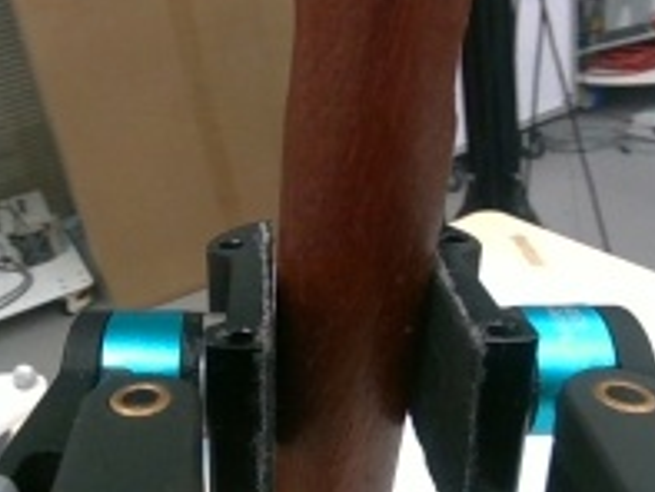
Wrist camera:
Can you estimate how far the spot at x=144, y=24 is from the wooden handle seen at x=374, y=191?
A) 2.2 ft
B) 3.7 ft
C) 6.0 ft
C

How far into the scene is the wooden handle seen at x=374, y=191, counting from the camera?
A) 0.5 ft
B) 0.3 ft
B

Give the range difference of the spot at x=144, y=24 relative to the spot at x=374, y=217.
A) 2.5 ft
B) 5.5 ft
B

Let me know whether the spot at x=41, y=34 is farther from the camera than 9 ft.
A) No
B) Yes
A

